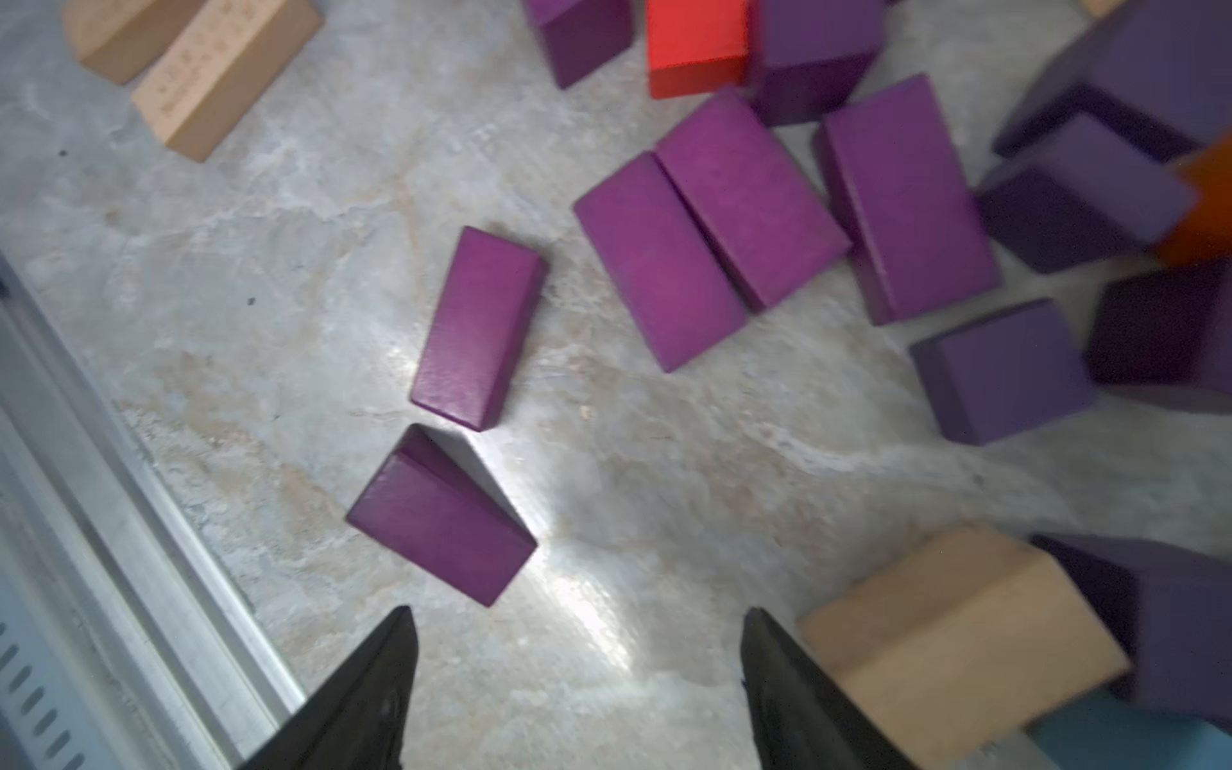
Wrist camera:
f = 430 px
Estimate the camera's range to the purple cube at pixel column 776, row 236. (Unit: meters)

0.135

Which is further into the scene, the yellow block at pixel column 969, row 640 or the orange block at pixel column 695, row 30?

orange block

